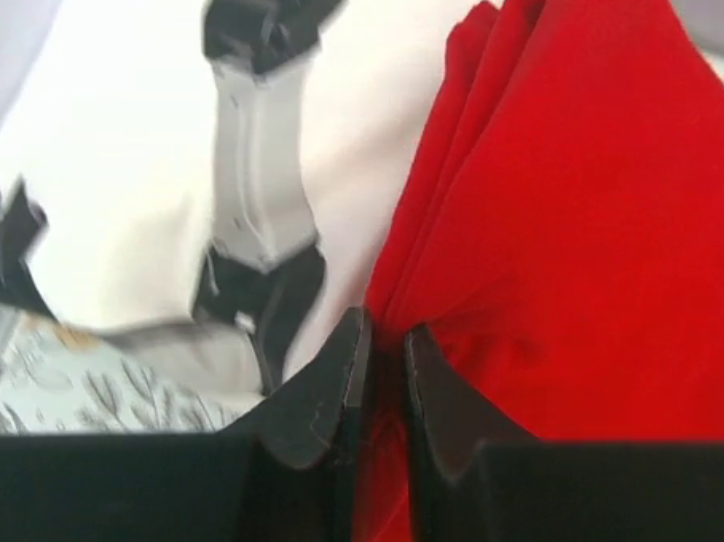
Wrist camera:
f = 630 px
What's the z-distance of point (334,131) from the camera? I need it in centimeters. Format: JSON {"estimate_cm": 27.2}
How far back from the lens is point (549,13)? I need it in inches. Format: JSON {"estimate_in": 6.5}
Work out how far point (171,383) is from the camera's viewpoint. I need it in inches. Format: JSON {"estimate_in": 11.8}
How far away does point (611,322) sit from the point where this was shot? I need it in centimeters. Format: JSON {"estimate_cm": 18.0}
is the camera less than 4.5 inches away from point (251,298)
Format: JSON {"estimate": false}
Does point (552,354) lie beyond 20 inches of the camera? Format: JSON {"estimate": false}
